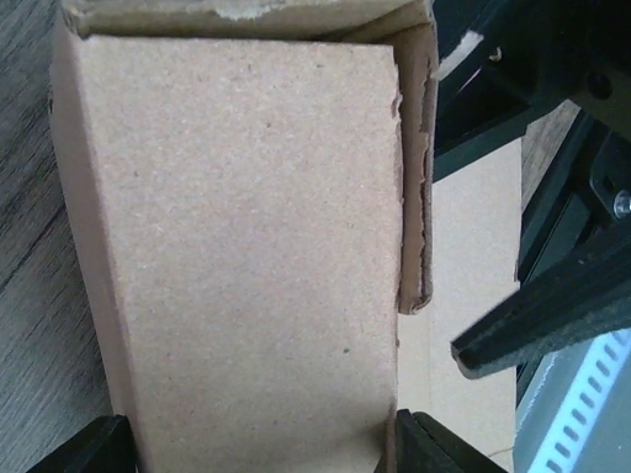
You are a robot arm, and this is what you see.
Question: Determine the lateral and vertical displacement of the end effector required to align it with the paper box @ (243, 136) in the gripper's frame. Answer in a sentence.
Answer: To center the paper box @ (243, 136) on the tool axis, the gripper moves 0.003 m left and 0.060 m up.

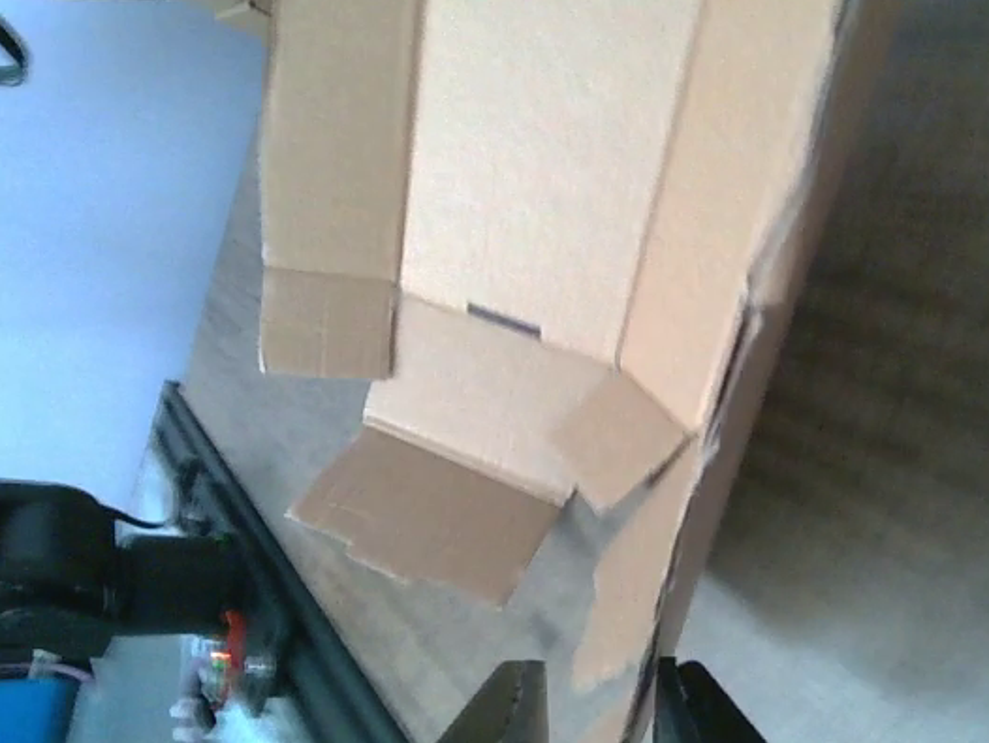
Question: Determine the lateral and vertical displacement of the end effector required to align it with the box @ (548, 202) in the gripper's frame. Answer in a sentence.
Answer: To center the box @ (548, 202) on the tool axis, the gripper moves 0.017 m left and 0.039 m up.

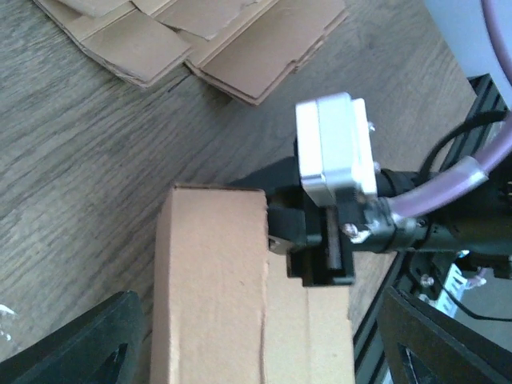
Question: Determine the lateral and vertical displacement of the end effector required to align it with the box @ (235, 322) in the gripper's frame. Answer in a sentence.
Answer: To center the box @ (235, 322) on the tool axis, the gripper moves 0.012 m left and 0.051 m down.

